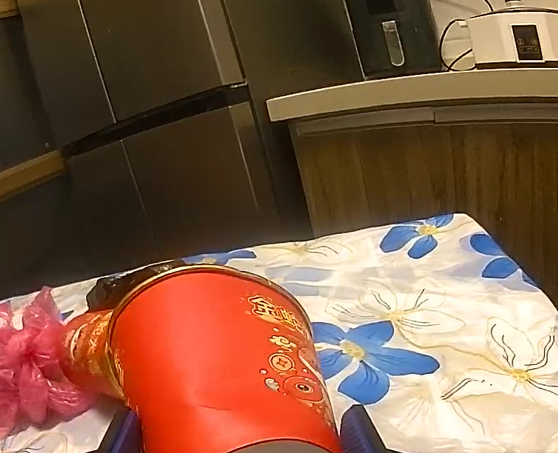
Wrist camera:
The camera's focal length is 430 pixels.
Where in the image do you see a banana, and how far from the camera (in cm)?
I can't spot any banana.
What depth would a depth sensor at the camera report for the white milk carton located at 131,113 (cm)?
I can't tell, because I don't see any white milk carton.
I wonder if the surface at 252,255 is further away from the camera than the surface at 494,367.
yes
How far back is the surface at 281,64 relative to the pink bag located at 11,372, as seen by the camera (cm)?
About 73.9 centimeters further away.
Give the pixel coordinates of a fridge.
144,30
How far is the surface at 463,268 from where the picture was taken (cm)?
The depth is 35.1 centimeters.
